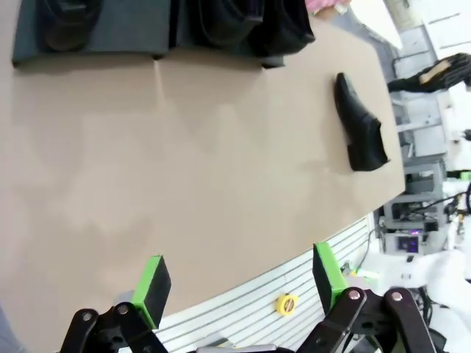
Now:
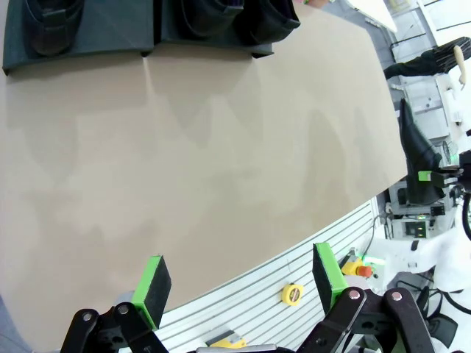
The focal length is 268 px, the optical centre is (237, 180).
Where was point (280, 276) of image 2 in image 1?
[275, 286]
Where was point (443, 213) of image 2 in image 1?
[436, 229]
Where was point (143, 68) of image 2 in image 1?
[154, 71]
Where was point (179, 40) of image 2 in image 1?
[194, 46]
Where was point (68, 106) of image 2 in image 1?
[77, 105]
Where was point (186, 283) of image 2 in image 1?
[186, 290]
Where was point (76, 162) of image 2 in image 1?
[83, 162]
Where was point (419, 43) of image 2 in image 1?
[421, 59]
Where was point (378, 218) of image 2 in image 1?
[374, 232]
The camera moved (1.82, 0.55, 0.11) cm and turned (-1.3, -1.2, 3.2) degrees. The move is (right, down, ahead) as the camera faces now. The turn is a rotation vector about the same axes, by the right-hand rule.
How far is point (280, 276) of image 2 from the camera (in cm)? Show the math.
In image 1: (275, 286)
Lens distortion: too large to triangulate
Depth ≈ 67.2 cm
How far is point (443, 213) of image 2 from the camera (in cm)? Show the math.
In image 1: (436, 229)
Lens distortion: too large to triangulate
Depth ≈ 216.1 cm
